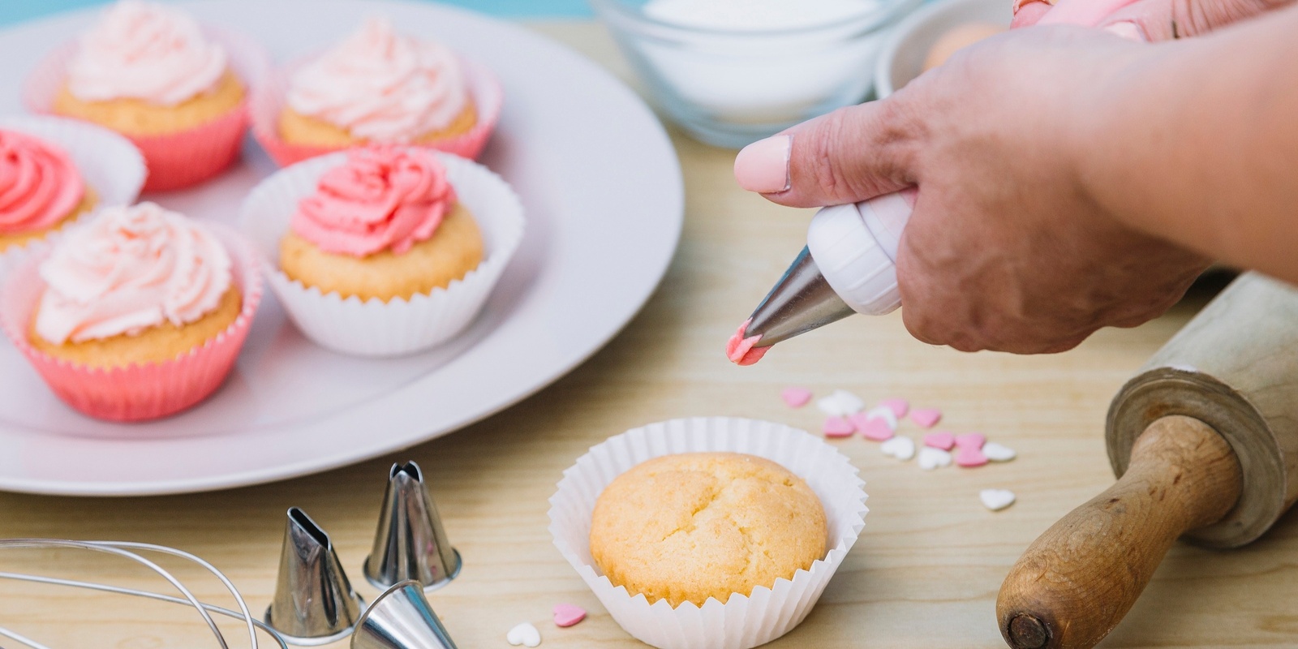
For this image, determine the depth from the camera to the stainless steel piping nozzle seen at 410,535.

0.363 m

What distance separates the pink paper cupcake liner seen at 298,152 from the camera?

0.497 m

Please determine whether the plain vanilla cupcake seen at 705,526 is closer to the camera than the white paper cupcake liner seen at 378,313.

yes

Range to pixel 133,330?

0.411 m

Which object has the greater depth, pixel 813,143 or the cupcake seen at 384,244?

the cupcake seen at 384,244

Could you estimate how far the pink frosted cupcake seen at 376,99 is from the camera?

0.492 m

